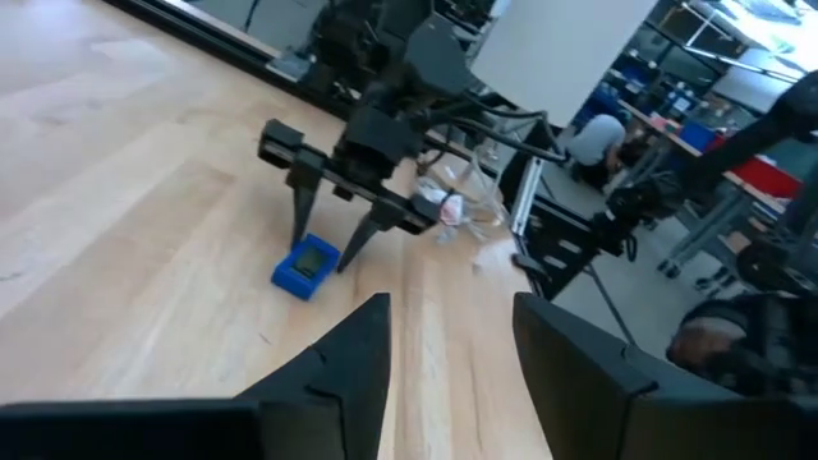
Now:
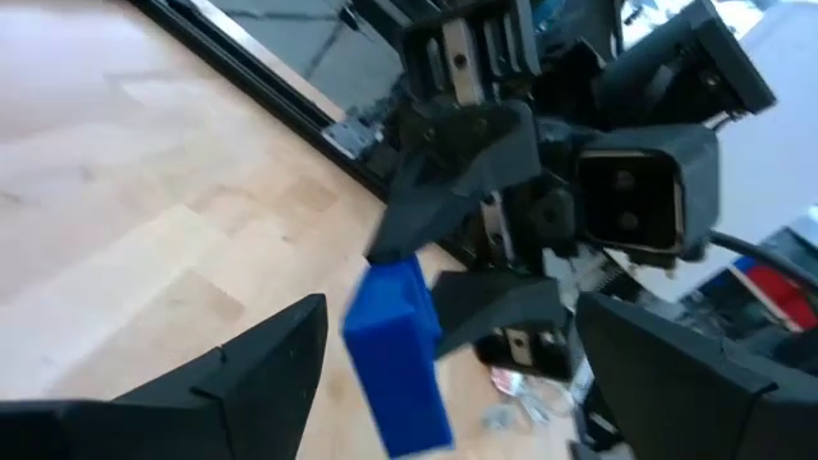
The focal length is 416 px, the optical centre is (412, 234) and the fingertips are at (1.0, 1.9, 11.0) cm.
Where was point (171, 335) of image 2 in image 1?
[190, 191]
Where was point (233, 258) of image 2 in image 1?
[219, 151]
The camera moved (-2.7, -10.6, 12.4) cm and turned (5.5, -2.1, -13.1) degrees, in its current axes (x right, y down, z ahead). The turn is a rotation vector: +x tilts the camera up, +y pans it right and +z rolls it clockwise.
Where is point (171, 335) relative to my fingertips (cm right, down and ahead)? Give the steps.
Same point in image 1: (190, 191)
Lens distortion: small
Corrected for the turn = (190, 191) rotated by (-5.5, 2.1, 13.1) degrees = (222, 185)
Shift in y = 185 - 335 = -150 px
Pixels from centre = 185 - 234 = -49 px
Depth = (focal length × move down - pixels from centre × move ahead) / shift = (416 × (-10.6) - (-49) × 12.4) / (-150) = (-4409.6 - (-607.6)) / (-150) = -3802 / (-150) = 25.3 cm
Right of the camera ≈ -14.8 cm
Down from the camera ≈ 6.2 cm
From the fingertips = (right, down, depth) - fingertips = (-14.8, 6.2, 25.3) - (1.0, 1.9, 11.0) = (-15.8, 4.3, 14.3) cm
If I closed now, would that point be between the fingertips? no
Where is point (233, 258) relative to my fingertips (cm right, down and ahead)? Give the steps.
Same point in image 1: (219, 151)
Lens distortion: small
Corrected for the turn = (219, 151) rotated by (-5.5, 2.1, 13.1) degrees = (259, 154)
Shift in y = 154 - 258 = -104 px
Pixels from centre = 154 - 234 = -80 px
Depth = (focal length × move down - pixels from centre × move ahead) / shift = (416 × (-10.6) - (-80) × 12.4) / (-104) = (-4409.6 - (-992)) / (-104) = -3417.6 / (-104) = 32.9 cm
Right of the camera = (x - centre x) × depth / focal length = (233 - 412) × 32.9 / 416 = -14.2 cm
Down from the camera = (y - centre y) × depth / focal length = (258 - 234) × 32.9 / 416 = 1.9 cm
From the fingertips = (right, down, depth) - fingertips = (-14.2, 1.9, 32.9) - (1.0, 1.9, 11.0) = (-15.2, 0.0, 21.9) cm
If I closed now, would that point be between the fingertips? no
